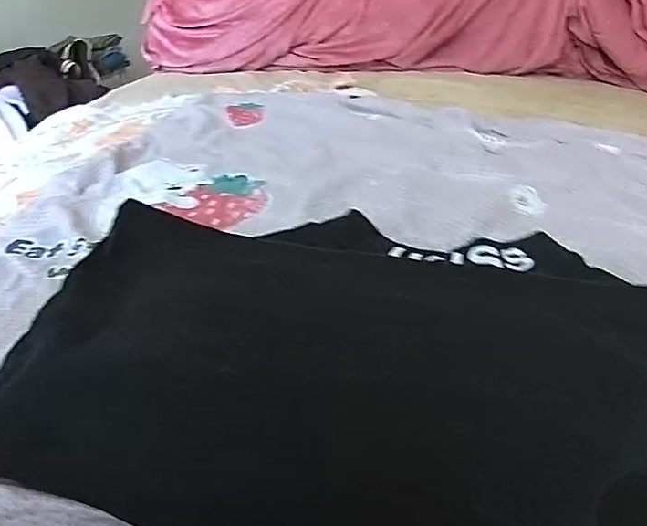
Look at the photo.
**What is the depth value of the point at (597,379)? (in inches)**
9.4 in

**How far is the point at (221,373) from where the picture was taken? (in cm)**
25.4 cm

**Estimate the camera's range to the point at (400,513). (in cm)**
17.9 cm

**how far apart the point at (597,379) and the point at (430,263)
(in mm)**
130 mm

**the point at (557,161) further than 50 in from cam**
no

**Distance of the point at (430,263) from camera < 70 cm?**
yes

